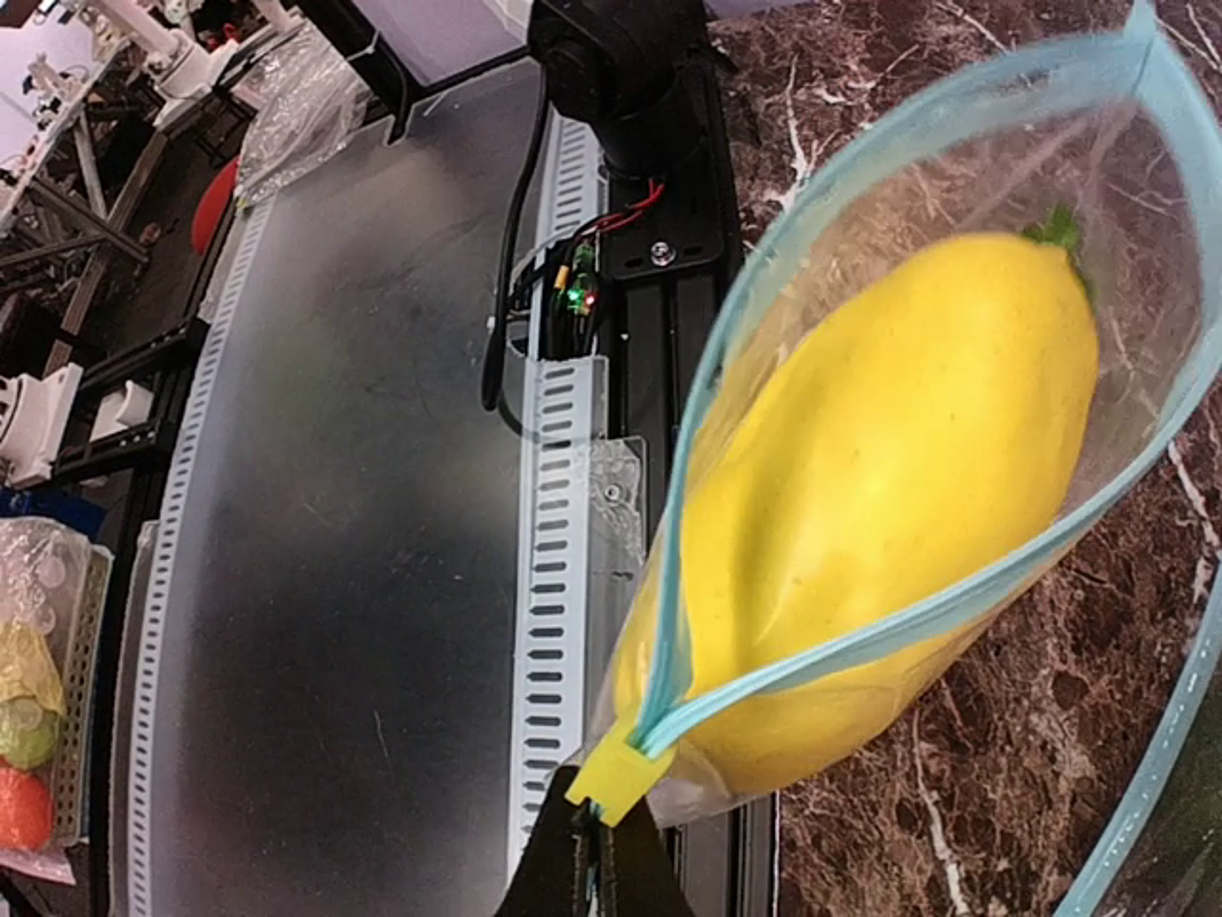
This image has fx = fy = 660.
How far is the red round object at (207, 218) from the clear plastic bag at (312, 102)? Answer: 37.6 inches.
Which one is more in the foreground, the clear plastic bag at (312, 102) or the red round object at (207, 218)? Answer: The clear plastic bag.
